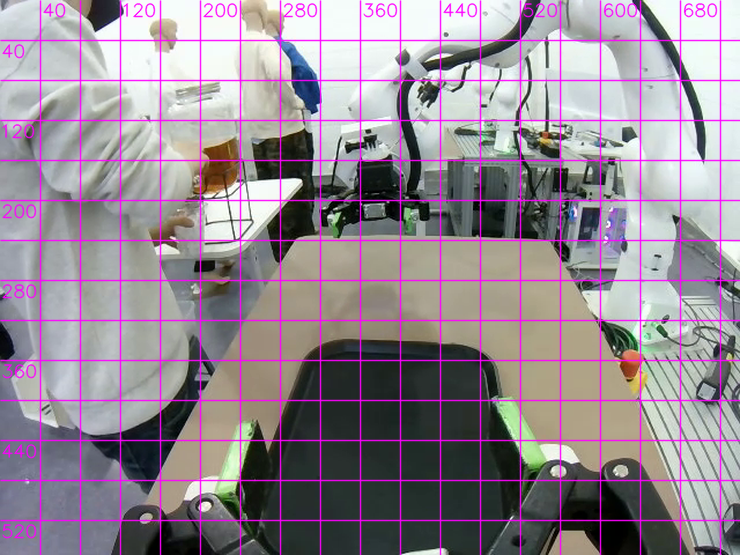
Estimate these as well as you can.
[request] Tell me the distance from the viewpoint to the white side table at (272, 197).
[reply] 122.8 cm
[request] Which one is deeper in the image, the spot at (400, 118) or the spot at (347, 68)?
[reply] the spot at (347, 68)
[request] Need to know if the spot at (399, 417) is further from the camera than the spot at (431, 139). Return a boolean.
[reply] false
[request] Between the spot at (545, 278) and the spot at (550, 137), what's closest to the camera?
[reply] the spot at (545, 278)
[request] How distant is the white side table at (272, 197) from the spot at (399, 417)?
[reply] 93.3 cm
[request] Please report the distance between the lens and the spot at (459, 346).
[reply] 58.5 cm
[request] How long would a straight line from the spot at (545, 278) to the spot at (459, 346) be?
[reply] 30.5 cm
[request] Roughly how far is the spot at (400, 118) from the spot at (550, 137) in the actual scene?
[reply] 230.3 cm
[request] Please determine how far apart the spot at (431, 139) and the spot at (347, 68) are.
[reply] 379.1 cm
